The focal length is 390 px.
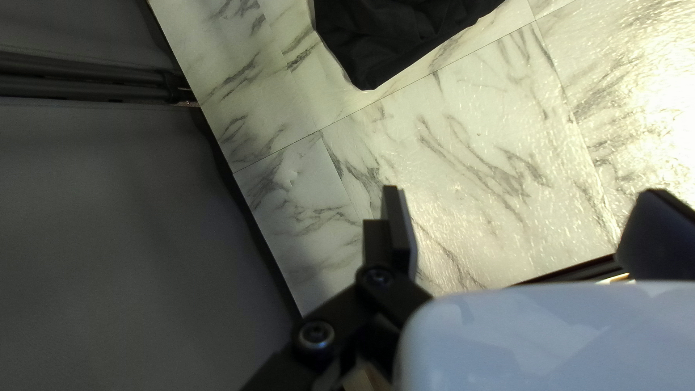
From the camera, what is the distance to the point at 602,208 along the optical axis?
49.8 centimetres

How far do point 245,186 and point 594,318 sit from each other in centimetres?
57.7

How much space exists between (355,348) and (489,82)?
0.47 meters

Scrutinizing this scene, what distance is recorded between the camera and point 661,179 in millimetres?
477

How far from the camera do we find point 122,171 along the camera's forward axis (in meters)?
0.46

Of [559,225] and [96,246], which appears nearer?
[96,246]

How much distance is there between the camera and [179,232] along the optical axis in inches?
19.70

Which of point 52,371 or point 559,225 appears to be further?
point 559,225

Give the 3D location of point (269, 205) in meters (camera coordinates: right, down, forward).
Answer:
(-0.123, -0.002, 0.608)

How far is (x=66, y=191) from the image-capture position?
392 mm

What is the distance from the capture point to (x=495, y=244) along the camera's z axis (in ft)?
1.77

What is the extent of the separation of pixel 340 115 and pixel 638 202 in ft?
1.47

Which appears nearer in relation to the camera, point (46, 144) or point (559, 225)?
point (46, 144)

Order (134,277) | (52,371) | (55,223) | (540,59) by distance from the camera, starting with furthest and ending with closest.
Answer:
1. (540,59)
2. (134,277)
3. (55,223)
4. (52,371)

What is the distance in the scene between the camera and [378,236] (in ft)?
0.42

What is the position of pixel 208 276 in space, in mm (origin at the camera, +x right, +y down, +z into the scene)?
(-183, 90, 514)

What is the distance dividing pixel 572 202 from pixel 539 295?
0.49 metres

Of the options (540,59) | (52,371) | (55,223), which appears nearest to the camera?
(52,371)

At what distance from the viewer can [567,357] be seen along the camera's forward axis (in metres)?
0.07

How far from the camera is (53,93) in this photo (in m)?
0.42

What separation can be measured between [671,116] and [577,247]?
0.605ft

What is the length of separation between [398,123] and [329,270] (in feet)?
0.79

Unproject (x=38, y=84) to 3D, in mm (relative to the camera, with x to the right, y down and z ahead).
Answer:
(-318, -125, 406)
